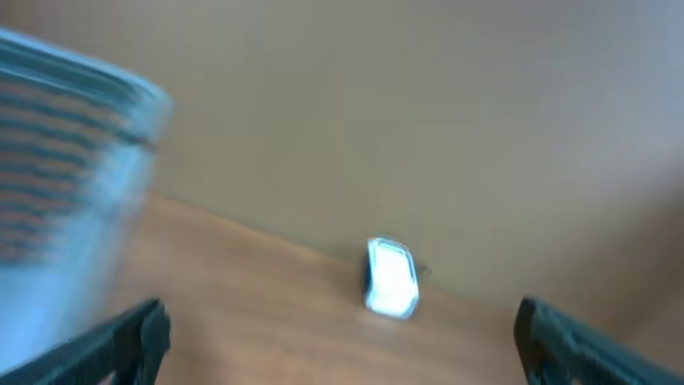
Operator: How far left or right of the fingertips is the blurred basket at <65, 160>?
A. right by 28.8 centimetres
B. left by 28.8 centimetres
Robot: B.
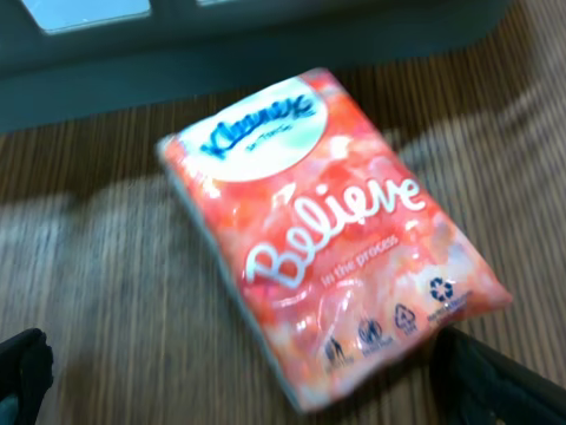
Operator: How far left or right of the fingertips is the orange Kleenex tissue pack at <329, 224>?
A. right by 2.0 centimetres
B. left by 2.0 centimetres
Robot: A.
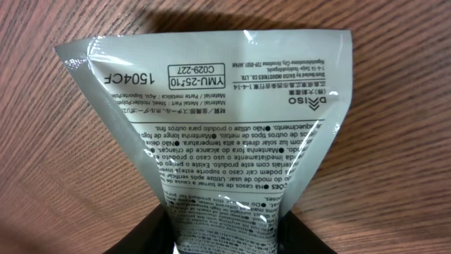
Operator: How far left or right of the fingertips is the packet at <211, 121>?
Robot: Left by 0.3 centimetres.
